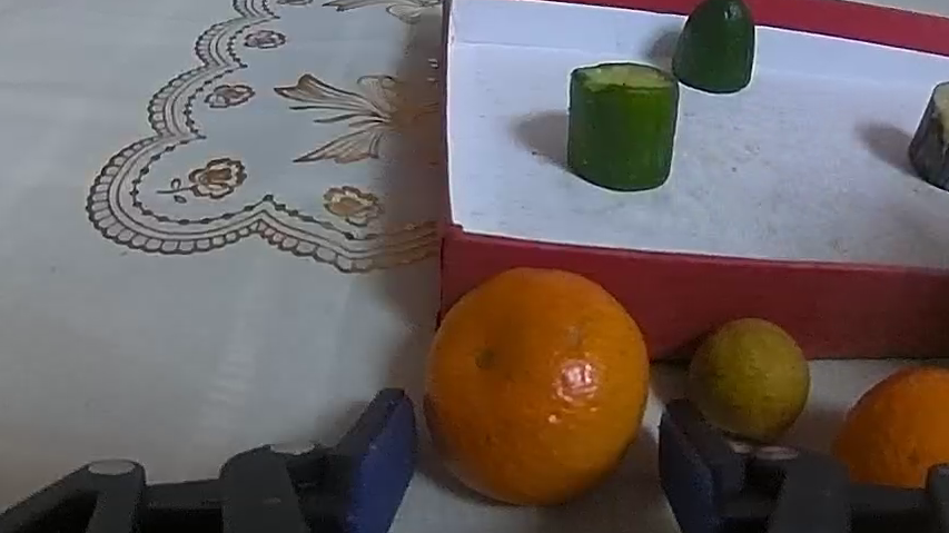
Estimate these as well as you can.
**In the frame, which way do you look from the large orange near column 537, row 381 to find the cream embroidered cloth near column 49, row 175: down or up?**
Up.

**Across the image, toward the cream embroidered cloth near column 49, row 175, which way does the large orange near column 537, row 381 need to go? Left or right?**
Left.

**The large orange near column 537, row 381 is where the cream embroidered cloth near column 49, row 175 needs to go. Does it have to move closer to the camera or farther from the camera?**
Closer.

